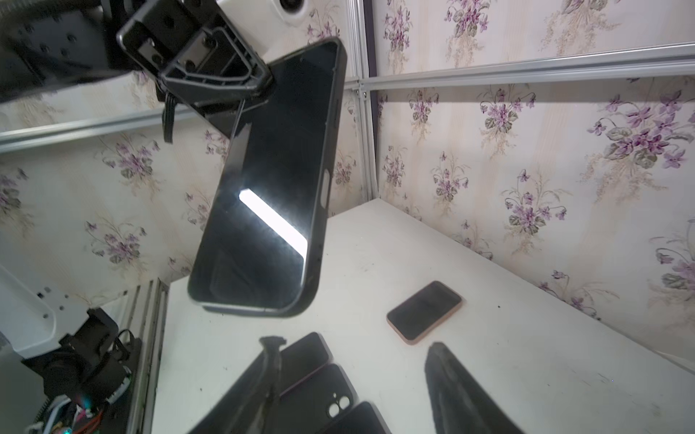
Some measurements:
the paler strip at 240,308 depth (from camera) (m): 0.104
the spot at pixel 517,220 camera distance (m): 0.547
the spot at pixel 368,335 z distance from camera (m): 0.461
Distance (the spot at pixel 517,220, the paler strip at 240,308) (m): 0.609
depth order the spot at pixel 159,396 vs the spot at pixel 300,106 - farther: spot at pixel 159,396
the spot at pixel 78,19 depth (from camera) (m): 0.197
